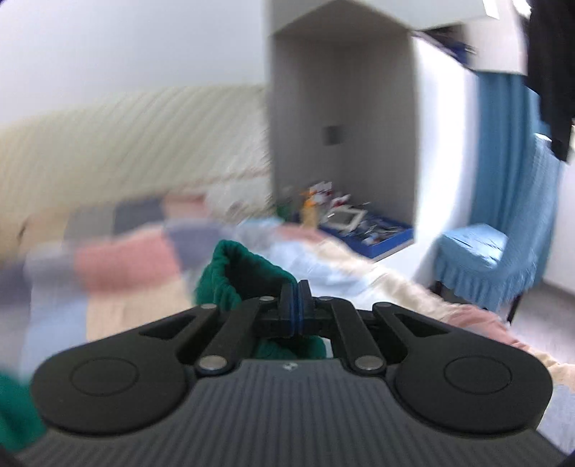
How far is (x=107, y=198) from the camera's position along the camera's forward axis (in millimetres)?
742

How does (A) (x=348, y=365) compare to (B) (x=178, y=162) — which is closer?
(A) (x=348, y=365)

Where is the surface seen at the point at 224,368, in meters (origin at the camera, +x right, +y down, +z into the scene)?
(-0.016, 0.034, 0.054)

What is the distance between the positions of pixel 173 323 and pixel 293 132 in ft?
3.73

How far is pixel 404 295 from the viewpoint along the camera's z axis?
1.520ft

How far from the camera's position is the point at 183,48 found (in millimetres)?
820

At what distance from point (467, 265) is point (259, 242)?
34.49 inches

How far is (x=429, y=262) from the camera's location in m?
1.14

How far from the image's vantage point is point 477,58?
3.620ft

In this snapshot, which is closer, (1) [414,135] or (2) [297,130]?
(1) [414,135]

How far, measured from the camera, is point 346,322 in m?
0.08

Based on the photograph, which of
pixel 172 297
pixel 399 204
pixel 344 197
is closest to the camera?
pixel 172 297

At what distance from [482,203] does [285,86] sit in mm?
1307

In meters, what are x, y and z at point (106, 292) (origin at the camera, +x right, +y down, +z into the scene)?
(-0.416, 0.157, 0.476)

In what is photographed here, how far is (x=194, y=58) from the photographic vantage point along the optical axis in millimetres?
855

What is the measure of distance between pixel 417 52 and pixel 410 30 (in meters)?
0.10

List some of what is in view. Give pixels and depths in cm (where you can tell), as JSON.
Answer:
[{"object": "ribbed sleeve cuff", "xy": [230, 272]}, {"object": "grey bedside niche", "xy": [341, 143], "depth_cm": 127.2}, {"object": "blue-covered chair", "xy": [484, 259], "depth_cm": 85.4}]

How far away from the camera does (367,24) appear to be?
757 millimetres
